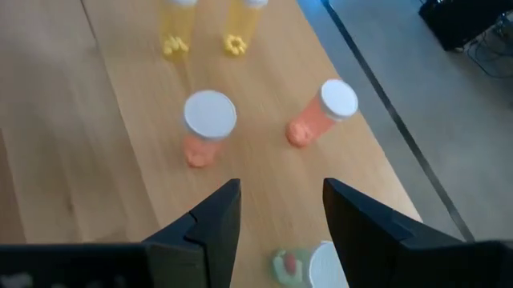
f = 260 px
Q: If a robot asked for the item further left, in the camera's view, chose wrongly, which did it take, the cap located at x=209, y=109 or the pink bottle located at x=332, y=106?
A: the pink bottle
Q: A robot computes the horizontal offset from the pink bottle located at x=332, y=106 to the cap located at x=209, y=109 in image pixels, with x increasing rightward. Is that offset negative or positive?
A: negative
